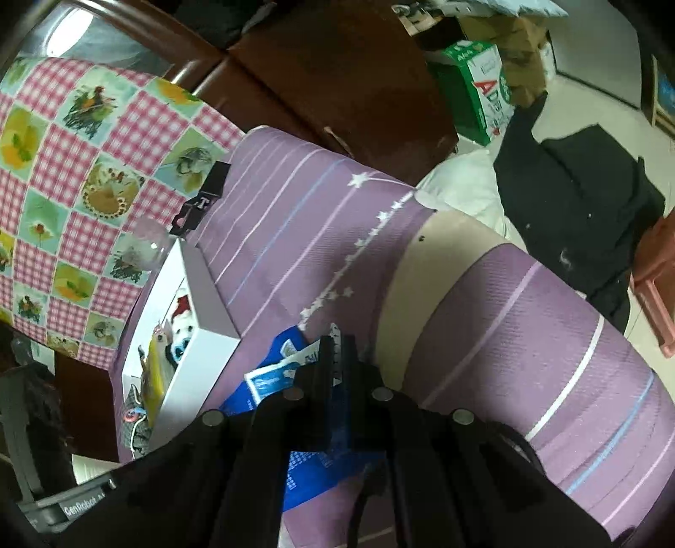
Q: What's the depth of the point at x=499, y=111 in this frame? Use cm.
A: 62.4 cm
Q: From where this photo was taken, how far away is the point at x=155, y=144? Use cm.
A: 32.6 cm
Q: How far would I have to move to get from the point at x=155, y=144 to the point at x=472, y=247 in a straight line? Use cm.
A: 48.7 cm
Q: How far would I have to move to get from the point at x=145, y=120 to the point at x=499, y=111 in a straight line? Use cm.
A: 100.1 cm
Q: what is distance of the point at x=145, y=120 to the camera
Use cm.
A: 28.6 cm
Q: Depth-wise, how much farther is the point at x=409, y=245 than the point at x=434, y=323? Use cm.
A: 2.3 cm
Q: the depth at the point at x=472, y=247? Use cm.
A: 11.3 cm
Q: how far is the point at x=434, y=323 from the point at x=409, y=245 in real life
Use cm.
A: 4.5 cm
